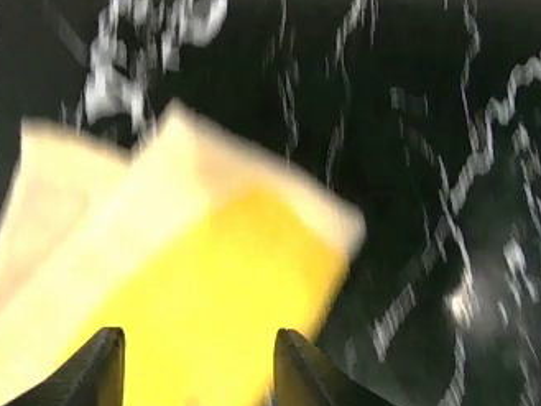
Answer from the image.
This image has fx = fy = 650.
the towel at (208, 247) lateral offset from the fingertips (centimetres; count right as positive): 0.3
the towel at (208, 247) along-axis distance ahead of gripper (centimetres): 8.4
